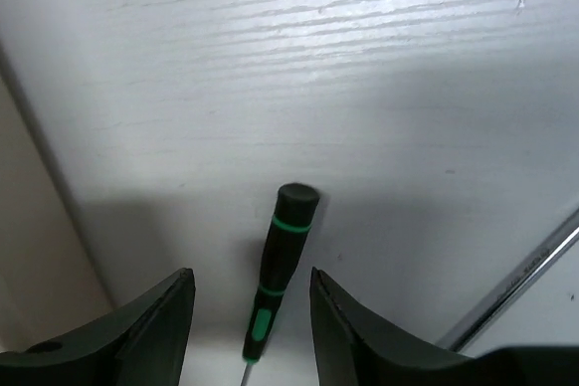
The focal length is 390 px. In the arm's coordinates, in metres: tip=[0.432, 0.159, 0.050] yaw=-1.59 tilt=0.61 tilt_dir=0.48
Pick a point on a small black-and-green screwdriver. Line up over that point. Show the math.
Small black-and-green screwdriver: at (275, 282)
Going straight down, the gripper lands at: (268, 259)
Offset right in the image ≈ 0.003 m
Offset up in the image ≈ -0.012 m
Image right, in the arm's axes = (cos(yaw), sin(yaw)) = (cos(-1.59), sin(-1.59)) = (-0.019, -1.000)
Image up, in the arm's axes = (-sin(yaw), cos(yaw)) = (1.000, -0.019)
Move = offset right × image right + offset up × image up = 0.003 × (-0.019, -1.000) + (-0.012) × (1.000, -0.019) = (-0.012, -0.003) m
New position = tip + move = (0.432, 0.159) + (-0.012, -0.003) = (0.420, 0.156) m
Distance to move = √((-0.012)² + (-0.003)²) = 0.012 m
Lined up before the move (within 0.02 m)? 0.012 < 0.02, so yes
